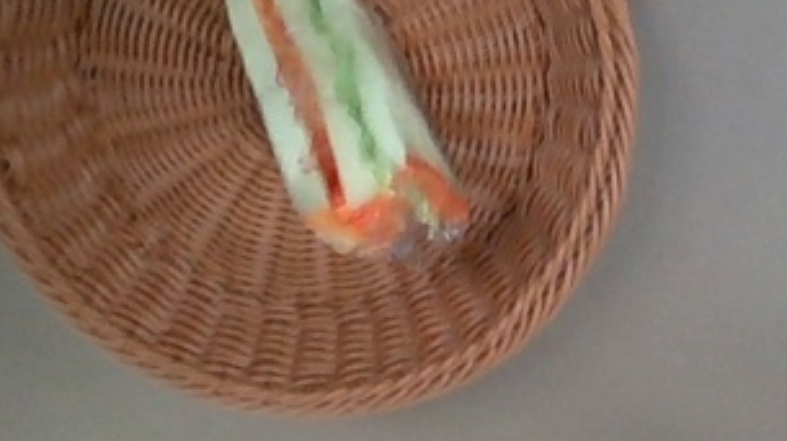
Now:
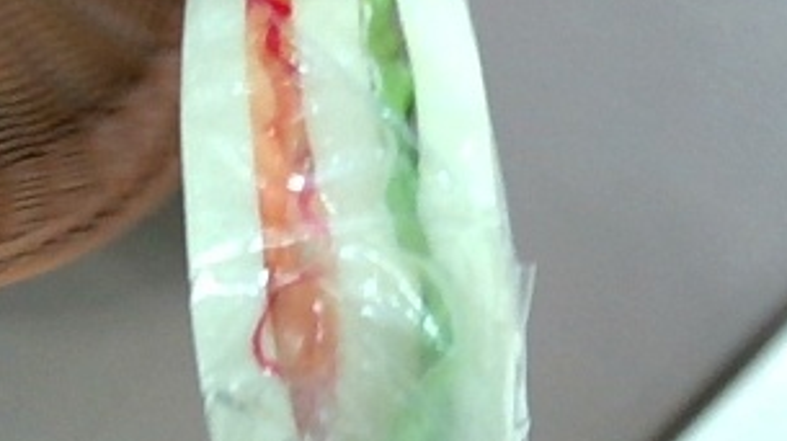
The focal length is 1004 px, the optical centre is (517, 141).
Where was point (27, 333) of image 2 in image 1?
[369, 423]
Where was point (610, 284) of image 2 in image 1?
out of view
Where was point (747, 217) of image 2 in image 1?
out of view
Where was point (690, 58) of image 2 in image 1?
out of view
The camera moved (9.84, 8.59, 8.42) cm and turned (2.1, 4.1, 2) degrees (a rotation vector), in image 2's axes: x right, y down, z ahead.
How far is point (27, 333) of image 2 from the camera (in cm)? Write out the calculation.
In image 1: (369, 423)
Lens distortion: small
With the camera's turn undone = (369, 423) rotated by (-2.1, -4.1, -2) degrees = (303, 474)
Parallax in x = 303 - 27 = 276 px
Pixels from centre = 303 - 517 = -214 px
Depth = (focal length * move right - pixels from centre * move ahead) / parallax = (1004 * 9.84 - (-214) * 8.42) / 276 = (9879.36 - (-1801.88)) / 276 = 11681.24 / 276 = 42.3 cm
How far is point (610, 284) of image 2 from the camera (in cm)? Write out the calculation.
In image 1: out of view, so can't triangulate
Depth by eye: about 42.7 cm
